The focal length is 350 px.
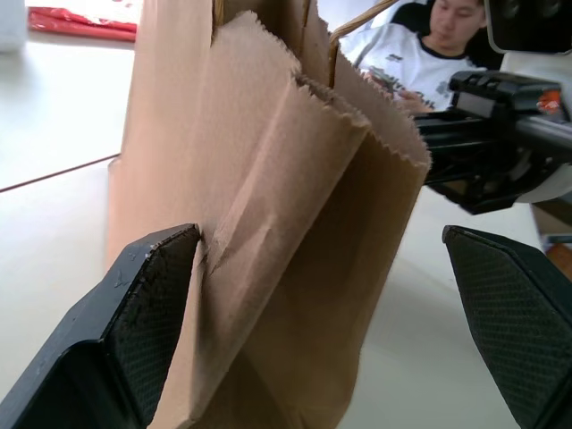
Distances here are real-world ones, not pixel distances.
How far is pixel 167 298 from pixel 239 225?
0.02 meters

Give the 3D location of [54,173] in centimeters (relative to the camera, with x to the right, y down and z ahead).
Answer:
(-16.0, -2.9, 24.3)

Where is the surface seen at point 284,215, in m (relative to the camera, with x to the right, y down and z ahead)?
(0.000, 0.000, 0.068)

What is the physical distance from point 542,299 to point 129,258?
0.257 ft

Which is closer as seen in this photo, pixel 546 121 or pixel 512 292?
pixel 512 292

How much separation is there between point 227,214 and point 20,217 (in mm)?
189

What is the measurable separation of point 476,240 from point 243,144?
6.1 cm

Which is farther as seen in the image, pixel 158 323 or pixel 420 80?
pixel 420 80

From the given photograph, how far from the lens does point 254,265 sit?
7.4 cm

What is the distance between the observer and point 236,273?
0.08m

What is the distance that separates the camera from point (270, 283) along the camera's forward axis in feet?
0.24

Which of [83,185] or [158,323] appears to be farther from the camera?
[83,185]

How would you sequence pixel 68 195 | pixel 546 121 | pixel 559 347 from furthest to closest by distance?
pixel 68 195 → pixel 546 121 → pixel 559 347

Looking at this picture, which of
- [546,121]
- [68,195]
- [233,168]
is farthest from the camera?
[68,195]

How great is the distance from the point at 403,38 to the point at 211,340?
1.07 meters

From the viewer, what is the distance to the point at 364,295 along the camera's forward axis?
8.6cm

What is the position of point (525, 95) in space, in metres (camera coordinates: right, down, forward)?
(0.099, -0.050, 0.144)

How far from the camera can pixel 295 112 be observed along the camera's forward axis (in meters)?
0.06

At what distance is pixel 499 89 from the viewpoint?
0.15 meters

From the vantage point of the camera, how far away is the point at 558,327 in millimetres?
61

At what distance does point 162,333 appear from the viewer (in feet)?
0.24

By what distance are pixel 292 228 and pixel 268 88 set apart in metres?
0.03

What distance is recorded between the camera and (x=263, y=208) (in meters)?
0.07
